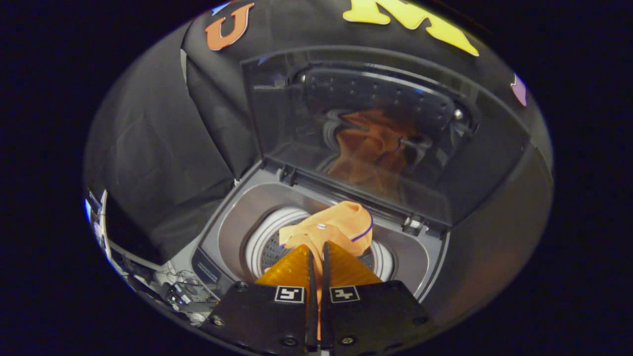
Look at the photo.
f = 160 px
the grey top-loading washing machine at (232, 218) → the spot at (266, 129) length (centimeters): 17
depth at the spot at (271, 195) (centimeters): 27
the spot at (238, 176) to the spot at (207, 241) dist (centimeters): 97
